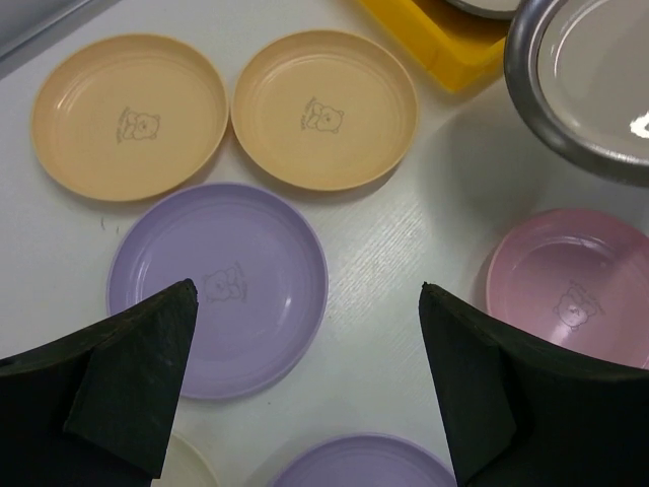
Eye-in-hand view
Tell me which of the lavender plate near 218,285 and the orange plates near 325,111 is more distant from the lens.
the orange plates
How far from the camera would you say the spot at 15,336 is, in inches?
14.2 inches
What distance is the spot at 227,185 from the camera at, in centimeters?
38.9 centimeters
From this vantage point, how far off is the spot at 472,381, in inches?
3.8 inches
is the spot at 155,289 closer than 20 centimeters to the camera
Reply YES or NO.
NO
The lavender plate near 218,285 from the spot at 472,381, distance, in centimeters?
31.6 centimeters
